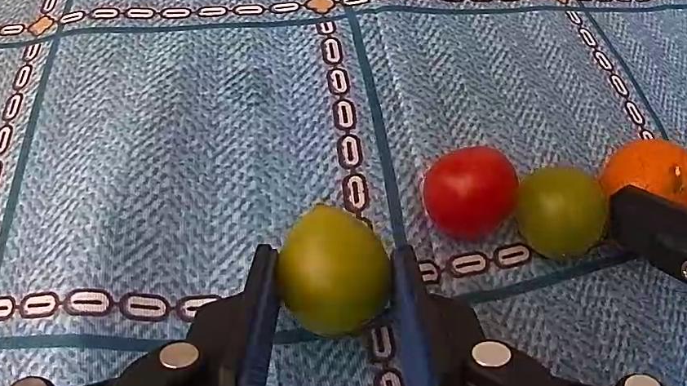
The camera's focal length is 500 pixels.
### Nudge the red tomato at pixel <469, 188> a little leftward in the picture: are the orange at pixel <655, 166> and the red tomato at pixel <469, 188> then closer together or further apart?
further apart

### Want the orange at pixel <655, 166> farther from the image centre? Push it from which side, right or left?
left

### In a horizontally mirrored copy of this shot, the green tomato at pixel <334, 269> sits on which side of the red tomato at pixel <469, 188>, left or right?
right

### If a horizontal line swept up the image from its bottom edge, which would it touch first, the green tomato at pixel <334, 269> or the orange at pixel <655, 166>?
the green tomato

